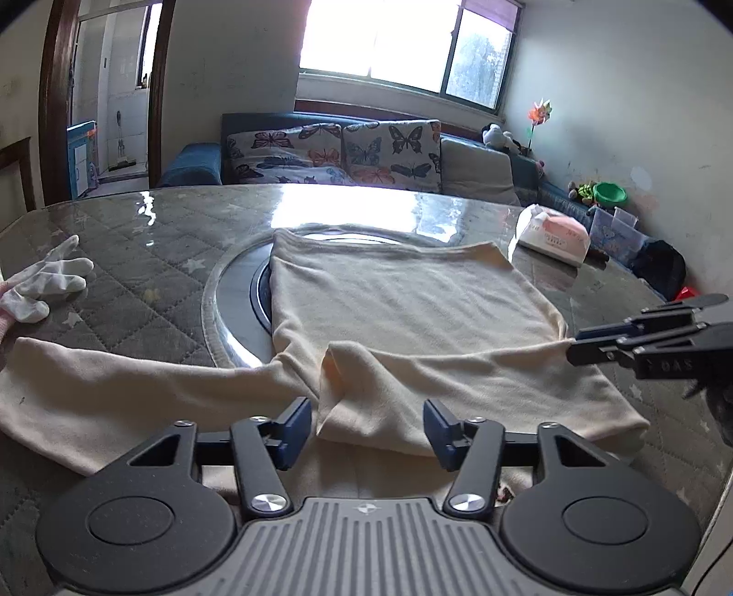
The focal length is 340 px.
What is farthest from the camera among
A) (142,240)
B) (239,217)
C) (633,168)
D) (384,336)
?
(633,168)

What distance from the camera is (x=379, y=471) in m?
0.159

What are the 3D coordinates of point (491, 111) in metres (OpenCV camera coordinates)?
(1.201, -2.063, 2.696)

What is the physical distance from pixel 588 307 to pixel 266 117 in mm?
1769

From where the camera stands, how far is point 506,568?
0.043 m

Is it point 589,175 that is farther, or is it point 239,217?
point 589,175

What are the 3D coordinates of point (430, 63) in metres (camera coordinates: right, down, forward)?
(0.543, -2.262, 2.295)

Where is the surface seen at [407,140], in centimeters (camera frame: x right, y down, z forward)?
(22.7, -105.9, 177.0)

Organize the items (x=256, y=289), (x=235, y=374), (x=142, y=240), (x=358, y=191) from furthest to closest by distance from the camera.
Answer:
(x=358, y=191) > (x=142, y=240) > (x=256, y=289) > (x=235, y=374)

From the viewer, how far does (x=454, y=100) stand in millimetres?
2544

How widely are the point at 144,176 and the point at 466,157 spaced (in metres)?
2.905

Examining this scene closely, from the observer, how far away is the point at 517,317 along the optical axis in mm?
313

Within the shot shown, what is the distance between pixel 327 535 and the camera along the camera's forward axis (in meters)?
0.051

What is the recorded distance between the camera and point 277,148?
150.5cm

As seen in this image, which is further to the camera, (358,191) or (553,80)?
(553,80)

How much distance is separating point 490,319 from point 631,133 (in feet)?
8.281

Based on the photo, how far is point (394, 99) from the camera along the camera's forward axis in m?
2.300

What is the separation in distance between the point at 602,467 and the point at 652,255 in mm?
2242

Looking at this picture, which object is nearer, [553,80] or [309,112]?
[309,112]

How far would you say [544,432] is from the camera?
8.4cm

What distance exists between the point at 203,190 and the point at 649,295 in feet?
2.715

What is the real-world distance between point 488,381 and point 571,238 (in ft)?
1.244

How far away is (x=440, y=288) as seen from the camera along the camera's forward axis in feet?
1.102
